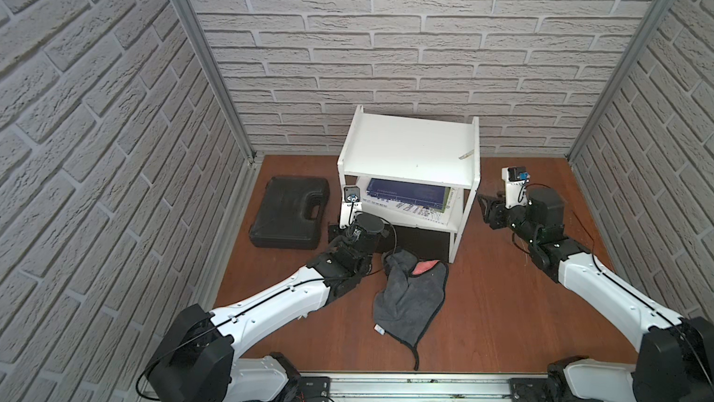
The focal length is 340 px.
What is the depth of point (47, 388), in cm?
54.4
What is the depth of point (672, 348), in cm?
41.7
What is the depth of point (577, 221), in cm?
106.2
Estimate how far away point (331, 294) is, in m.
0.58
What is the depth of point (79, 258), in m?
0.59
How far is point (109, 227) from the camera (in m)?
0.65
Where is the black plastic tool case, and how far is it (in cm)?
(273, 213), 100.2 cm
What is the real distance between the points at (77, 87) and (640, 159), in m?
1.26
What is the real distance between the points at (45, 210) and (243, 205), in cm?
58.2
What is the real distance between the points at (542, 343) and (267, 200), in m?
0.85
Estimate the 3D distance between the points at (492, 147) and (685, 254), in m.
0.64
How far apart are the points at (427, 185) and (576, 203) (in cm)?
65.7
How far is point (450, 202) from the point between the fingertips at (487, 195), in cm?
9.3
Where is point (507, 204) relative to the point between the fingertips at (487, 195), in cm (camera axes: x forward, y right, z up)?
-10.8, 1.6, -1.8
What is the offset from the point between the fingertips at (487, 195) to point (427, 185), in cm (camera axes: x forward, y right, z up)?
-14.8, -16.5, 2.4
